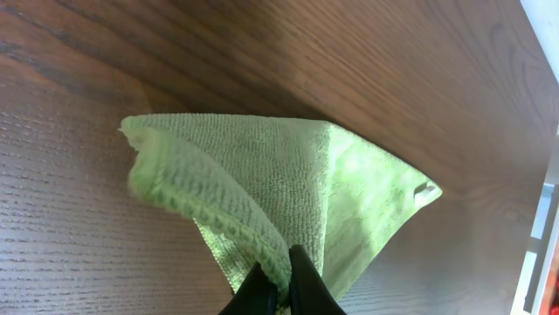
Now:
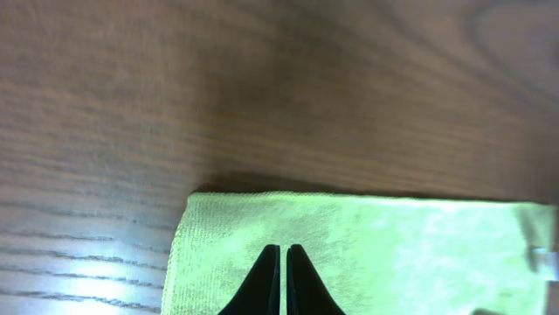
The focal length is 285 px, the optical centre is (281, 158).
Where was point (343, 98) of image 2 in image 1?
out of view
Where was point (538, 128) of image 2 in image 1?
[434, 33]
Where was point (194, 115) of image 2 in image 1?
out of view
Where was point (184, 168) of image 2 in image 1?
out of view
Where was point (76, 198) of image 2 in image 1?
out of view
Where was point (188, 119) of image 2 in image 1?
out of view
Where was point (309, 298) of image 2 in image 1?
on the gripper
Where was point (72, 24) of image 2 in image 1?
out of view
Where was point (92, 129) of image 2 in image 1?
out of view
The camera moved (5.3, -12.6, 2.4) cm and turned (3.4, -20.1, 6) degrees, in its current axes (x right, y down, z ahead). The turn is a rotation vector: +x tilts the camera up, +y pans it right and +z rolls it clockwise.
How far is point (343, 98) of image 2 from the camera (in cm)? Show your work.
Same point in image 1: out of view, so can't triangulate
Depth by eye ≈ 18.2 cm
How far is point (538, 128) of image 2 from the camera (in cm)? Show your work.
Same point in image 1: (434, 33)
Lens distortion: small
Without the rotation = (434, 33) rotated by (-3.4, 20.1, -6) degrees = (573, -7)
Parallax in y = -7 - 128 = -135 px
Pixels from centre = -7 - 158 = -165 px
Depth = (focal length × move down - pixels from centre × move ahead) / parallax = (285 × (-12.6) - (-165) × 2.4) / (-135) = (-3591 - (-396)) / (-135) = -3195 / (-135) = 23.7 cm
